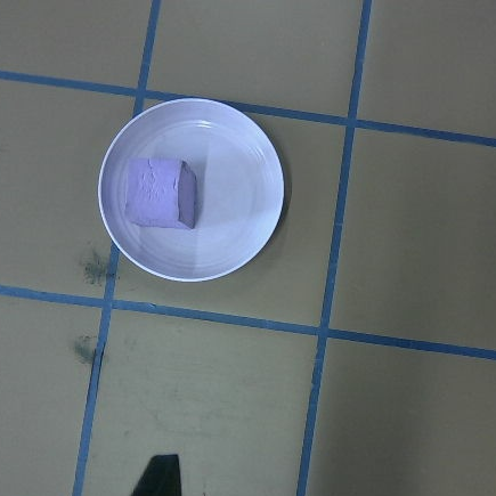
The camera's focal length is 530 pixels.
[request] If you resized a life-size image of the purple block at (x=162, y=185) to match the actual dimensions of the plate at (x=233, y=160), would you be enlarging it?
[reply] yes
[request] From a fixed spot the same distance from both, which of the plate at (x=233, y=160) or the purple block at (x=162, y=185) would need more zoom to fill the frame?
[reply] the purple block
